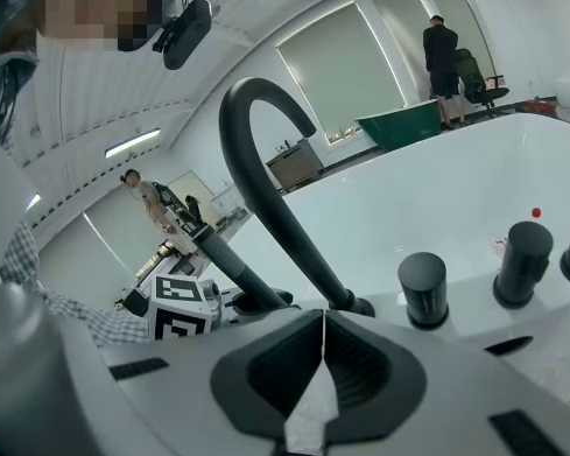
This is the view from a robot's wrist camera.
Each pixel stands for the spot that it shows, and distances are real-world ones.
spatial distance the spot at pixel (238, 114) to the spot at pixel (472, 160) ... 60.2 centimetres
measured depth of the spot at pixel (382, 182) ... 51.9 centimetres
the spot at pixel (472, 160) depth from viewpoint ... 30.5 centimetres
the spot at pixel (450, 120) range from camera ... 180.4 centimetres
